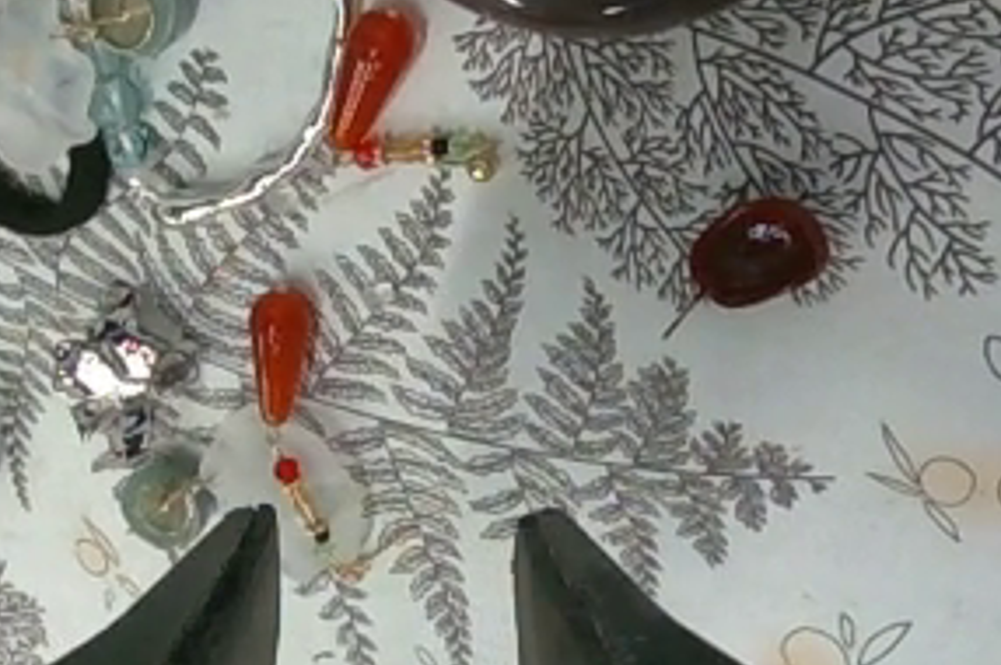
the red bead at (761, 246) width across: 1.6cm
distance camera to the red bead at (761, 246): 16.4cm
